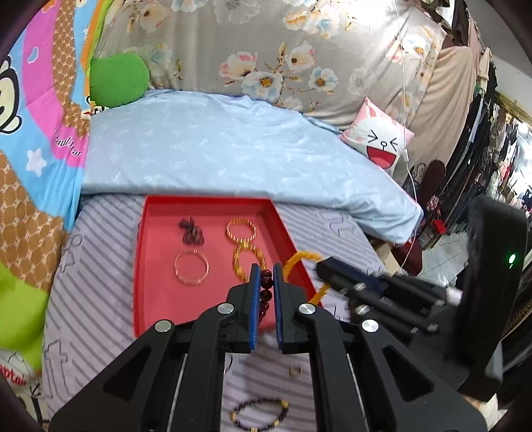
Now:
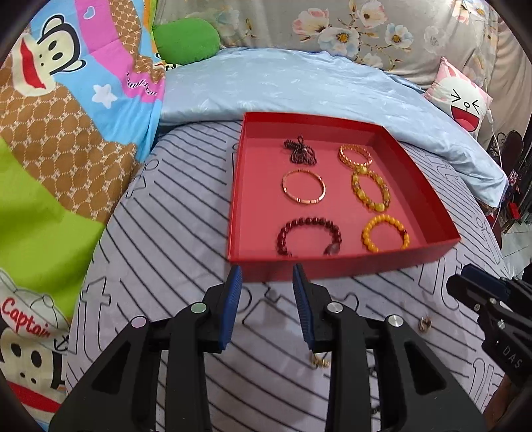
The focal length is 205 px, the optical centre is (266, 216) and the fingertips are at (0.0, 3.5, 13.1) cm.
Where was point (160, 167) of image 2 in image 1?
[83, 244]
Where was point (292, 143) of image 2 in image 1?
[185, 224]
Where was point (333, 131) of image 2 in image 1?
[223, 208]
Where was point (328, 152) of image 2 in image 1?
[217, 228]
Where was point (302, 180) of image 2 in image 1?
[190, 262]
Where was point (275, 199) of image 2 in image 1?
[168, 279]
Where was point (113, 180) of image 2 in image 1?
[48, 254]
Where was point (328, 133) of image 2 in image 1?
[219, 210]
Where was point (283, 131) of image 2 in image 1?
[180, 209]
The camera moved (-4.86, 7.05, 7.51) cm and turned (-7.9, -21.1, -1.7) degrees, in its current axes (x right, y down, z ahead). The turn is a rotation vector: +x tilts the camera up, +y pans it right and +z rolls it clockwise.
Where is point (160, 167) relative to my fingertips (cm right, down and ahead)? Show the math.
In image 1: (83, 244)
Lens distortion: too large to triangulate
Depth by eye ≈ 26.5 cm
Right of the camera ≈ -15.5 cm
Down from the camera ≈ -7.0 cm
From the fingertips = (right, down, depth) − fingertips = (-15.5, -7.0, 26.5) − (0.0, 3.5, 13.1) = (-15.5, -10.5, 13.4) cm
Is that point where the fingertips would close? no
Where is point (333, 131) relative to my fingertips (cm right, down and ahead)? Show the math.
In image 1: (223, 208)
Lens distortion: too large to triangulate
Depth by eye ≈ 30.2 cm
Right of the camera ≈ 11.0 cm
Down from the camera ≈ -13.8 cm
From the fingertips = (right, down, depth) − fingertips = (11.0, -13.8, 30.2) − (0.0, 3.5, 13.1) = (11.0, -17.3, 17.1) cm
Is that point where the fingertips would close? no
